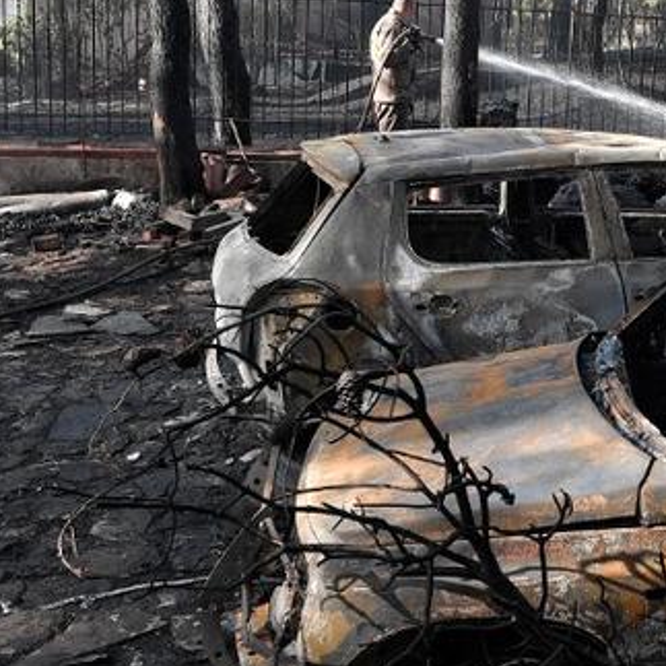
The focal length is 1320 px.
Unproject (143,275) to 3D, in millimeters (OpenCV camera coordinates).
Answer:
(-1500, -461, 10611)

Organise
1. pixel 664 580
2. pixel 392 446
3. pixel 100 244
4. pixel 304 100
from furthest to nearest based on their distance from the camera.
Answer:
pixel 304 100 > pixel 100 244 > pixel 392 446 > pixel 664 580

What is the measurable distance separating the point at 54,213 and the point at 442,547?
1059 centimetres

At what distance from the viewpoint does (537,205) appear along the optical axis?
6.48 m

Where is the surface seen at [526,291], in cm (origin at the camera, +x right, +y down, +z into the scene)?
(86, -18, 579)

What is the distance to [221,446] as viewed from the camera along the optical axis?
22.2 feet

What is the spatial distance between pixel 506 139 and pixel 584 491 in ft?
10.9

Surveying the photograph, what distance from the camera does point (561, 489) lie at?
337cm

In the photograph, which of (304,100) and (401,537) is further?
(304,100)

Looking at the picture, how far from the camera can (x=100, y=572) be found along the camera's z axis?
554cm

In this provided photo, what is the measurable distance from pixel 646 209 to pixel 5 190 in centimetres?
860

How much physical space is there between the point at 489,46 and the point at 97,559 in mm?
13956

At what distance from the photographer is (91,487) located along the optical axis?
639 cm

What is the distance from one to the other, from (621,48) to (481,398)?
14111 mm

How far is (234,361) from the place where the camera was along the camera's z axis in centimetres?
649

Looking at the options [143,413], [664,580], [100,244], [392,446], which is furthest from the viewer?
[100,244]

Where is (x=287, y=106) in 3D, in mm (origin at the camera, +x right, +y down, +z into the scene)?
(-642, -3251, 18911)

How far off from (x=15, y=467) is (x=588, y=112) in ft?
38.5

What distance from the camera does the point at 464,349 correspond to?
227 inches

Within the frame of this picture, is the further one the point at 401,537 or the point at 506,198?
the point at 506,198

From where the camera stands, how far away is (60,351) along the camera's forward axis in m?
8.77

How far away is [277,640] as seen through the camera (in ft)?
11.8

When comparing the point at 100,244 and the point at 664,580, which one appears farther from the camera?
the point at 100,244
